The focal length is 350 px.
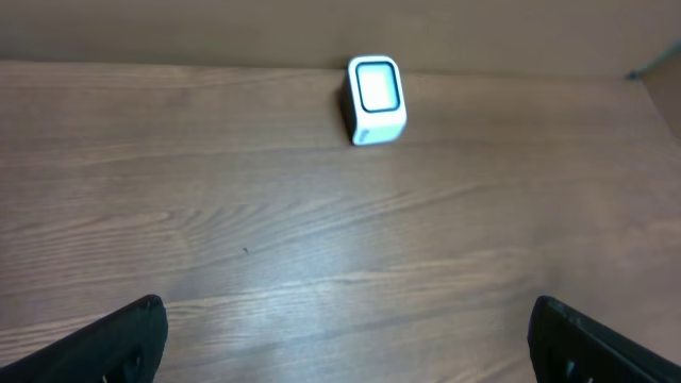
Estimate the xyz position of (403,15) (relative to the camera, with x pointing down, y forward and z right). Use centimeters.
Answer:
(-29.4, 57.0, 10.3)

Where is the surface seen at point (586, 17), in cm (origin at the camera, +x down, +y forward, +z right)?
(-33.1, 64.6, 46.3)

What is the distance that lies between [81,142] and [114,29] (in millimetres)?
174

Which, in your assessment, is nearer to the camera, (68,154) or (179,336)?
(179,336)

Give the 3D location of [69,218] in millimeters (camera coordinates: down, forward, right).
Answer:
(34, 442, -352)

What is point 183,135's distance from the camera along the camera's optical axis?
52.5 centimetres

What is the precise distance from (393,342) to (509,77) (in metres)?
0.630

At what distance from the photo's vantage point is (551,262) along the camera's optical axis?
0.614 metres

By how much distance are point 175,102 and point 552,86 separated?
807 mm

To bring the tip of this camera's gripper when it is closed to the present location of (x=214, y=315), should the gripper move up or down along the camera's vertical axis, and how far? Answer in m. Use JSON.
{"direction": "down", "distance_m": 0.125}

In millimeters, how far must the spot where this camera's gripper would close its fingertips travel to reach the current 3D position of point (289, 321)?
402

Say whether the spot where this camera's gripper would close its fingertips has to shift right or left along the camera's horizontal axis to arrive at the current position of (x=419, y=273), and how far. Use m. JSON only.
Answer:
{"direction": "right", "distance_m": 0.123}

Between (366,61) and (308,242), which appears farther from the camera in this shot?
(366,61)

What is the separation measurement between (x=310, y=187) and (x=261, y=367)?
26.0cm

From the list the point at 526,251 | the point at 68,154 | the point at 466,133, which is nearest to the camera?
the point at 68,154

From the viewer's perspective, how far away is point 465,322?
528 millimetres

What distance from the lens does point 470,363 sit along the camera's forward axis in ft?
1.665

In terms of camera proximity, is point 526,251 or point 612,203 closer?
point 526,251

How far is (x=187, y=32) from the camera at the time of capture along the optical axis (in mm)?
531

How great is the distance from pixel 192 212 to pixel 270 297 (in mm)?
163

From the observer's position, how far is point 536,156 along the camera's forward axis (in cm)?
70.2

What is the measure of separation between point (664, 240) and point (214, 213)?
2.881 ft

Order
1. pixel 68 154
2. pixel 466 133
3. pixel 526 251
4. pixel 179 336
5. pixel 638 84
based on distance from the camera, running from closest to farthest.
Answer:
pixel 179 336 → pixel 68 154 → pixel 526 251 → pixel 466 133 → pixel 638 84

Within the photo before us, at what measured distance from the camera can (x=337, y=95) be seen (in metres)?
0.629

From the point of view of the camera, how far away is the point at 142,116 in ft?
1.703

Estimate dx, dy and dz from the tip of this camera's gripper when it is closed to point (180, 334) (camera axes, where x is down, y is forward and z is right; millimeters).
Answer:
(143, 331, -200)

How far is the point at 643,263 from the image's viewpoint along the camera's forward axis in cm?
67.0
